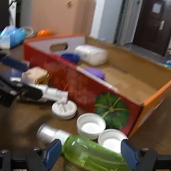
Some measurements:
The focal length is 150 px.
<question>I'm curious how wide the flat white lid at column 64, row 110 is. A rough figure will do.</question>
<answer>0.04 meters.</answer>
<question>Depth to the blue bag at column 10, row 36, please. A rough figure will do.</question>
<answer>0.44 meters.</answer>
